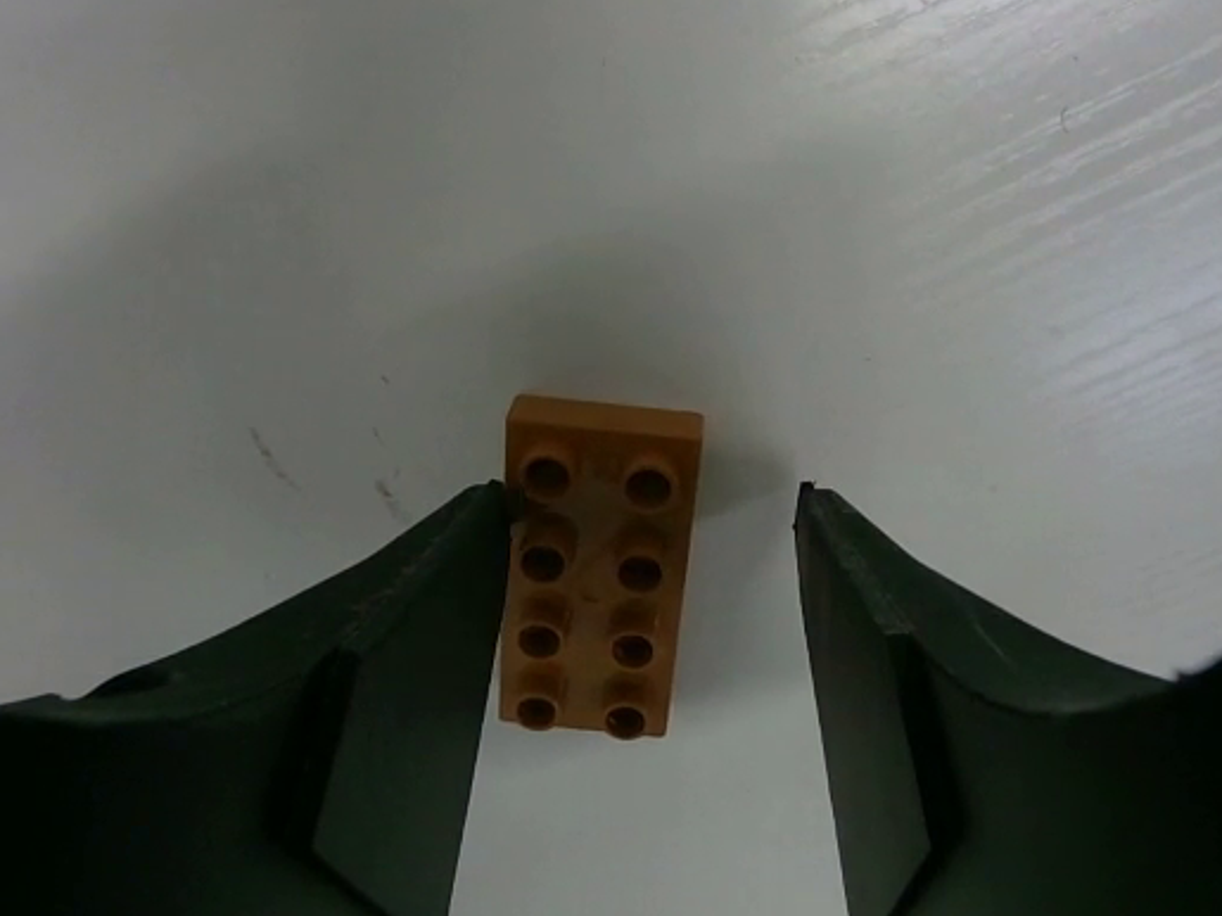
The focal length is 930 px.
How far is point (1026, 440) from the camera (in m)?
0.155
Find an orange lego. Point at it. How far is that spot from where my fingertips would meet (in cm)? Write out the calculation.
Where the fingertips would meet: at (647, 506), depth ~ 14.9 cm
Orange lego: at (603, 473), depth ~ 15.0 cm
Forward = object depth - fingertip depth = 15.0 - 14.9 = 0.1 cm
Right of the fingertips ~ -0.7 cm
Down from the fingertips ~ -0.5 cm
Distance = sqrt(forward**2 + right**2 + down**2) = sqrt(0.1**2 + (-0.7)**2 + (-0.5)**2) = 0.9 cm
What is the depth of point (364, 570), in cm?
10.5
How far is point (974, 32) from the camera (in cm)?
12.9
